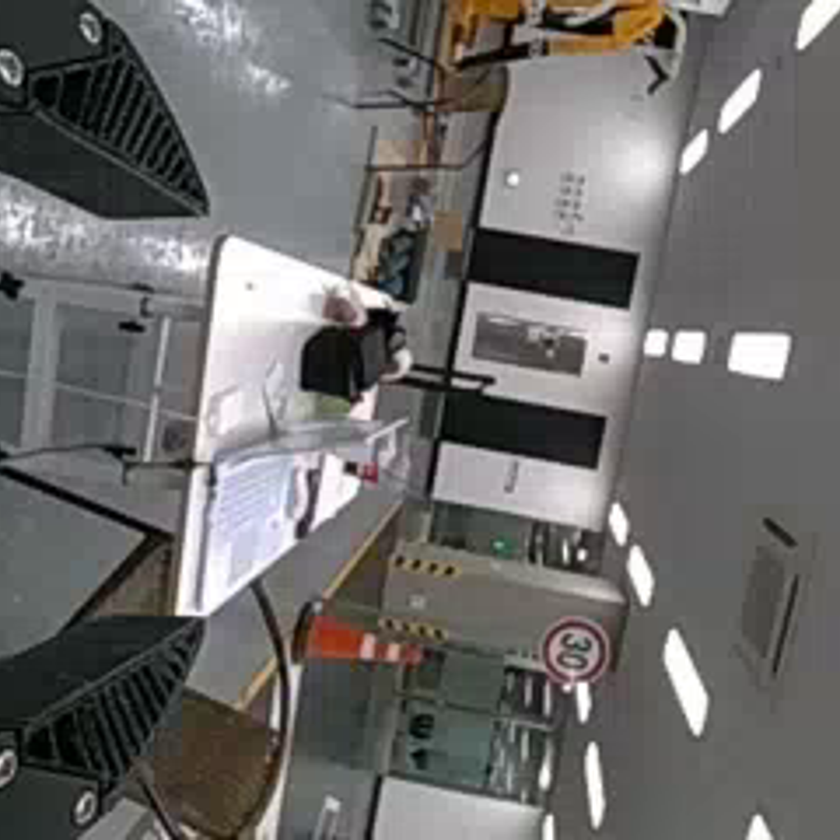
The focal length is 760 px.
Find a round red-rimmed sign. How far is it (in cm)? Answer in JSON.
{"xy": [575, 638], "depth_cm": 518.7}
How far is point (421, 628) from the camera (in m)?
8.005
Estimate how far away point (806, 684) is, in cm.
349.7
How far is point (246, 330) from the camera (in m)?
1.198
